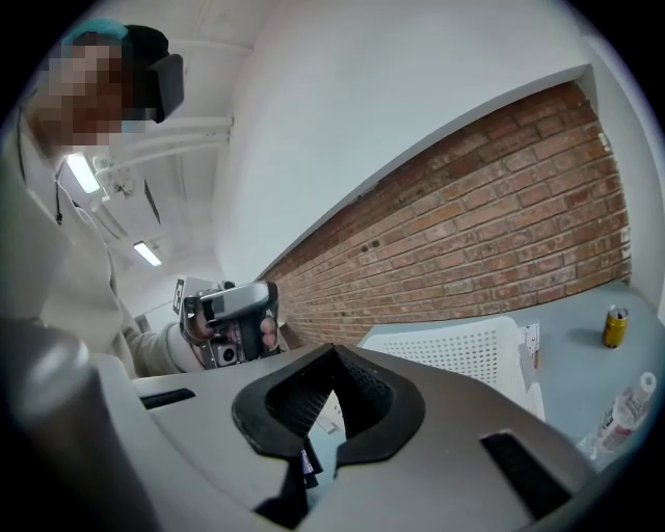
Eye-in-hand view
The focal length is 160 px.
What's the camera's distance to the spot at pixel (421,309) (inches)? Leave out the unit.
26.6
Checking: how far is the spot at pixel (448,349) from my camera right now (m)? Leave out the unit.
0.294
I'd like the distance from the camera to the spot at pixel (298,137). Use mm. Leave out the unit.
629
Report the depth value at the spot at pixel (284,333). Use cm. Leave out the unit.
221.2
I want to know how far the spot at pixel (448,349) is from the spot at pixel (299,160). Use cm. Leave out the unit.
91.8
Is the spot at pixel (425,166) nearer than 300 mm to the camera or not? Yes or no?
no
